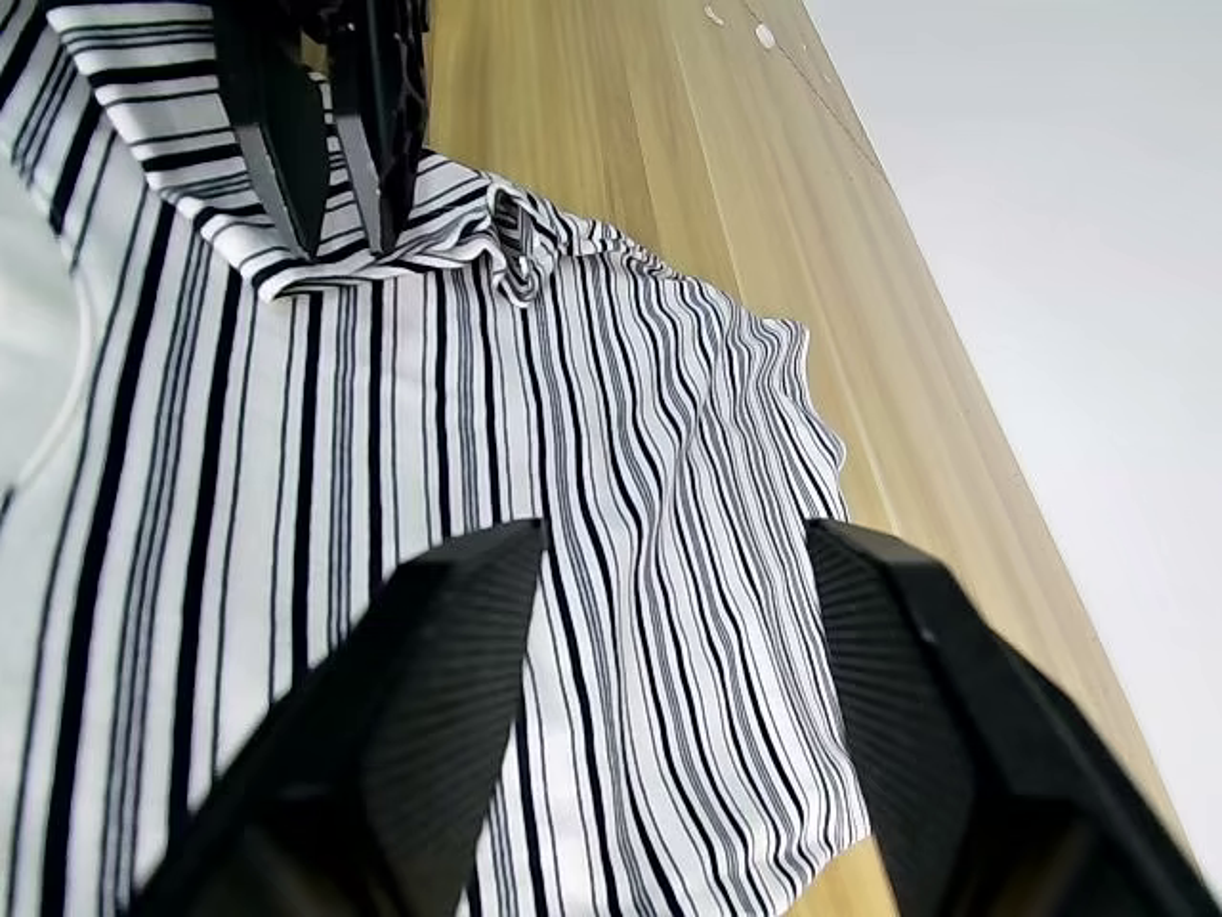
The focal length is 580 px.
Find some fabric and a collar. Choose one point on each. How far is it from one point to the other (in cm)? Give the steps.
Fabric: pixel (294, 425), depth ≈ 17.7 cm
Collar: pixel (146, 56), depth ≈ 17.6 cm
Gap in the image plane ≈ 12.5 cm
Depth gap = 17.7 - 17.6 = 0.1 cm
Straight-line distance = √(gap in the image plane² + depth gap²) = √(12.5² + 0.1²) = 12.5 cm
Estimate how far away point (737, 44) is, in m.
0.618
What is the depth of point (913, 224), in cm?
73.5
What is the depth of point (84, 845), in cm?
11.4
